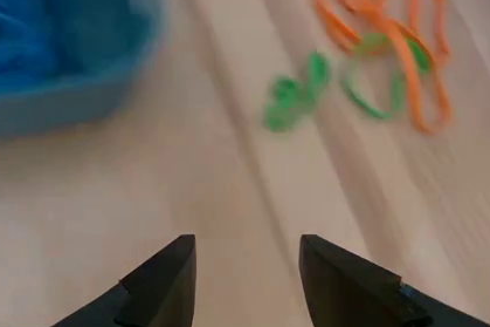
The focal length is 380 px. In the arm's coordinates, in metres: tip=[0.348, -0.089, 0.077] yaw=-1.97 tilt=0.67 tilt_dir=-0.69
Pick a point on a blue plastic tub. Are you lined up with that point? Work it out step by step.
Blue plastic tub: pixel (111, 1)
Going straight down, the gripper lands at: (202, 276)
Offset right in the image ≈ -0.053 m
Offset up in the image ≈ 0.137 m
Image right, in the arm's axes = (cos(yaw), sin(yaw)) = (cos(-1.97), sin(-1.97)) = (-0.389, -0.921)
Image up, in the arm's axes = (-sin(yaw), cos(yaw)) = (0.921, -0.389)
Move = offset right · image right + offset up · image up = -0.053 · (-0.389, -0.921) + 0.137 · (0.921, -0.389) = (0.147, -0.004) m
New position = tip + move = (0.348, -0.089) + (0.147, -0.004) = (0.495, -0.093) m
Length of the move = √(0.147² + (-0.004)²) = 0.147 m
Lined up (within 0.02 m)? 0.147 ≥ 0.02, so no
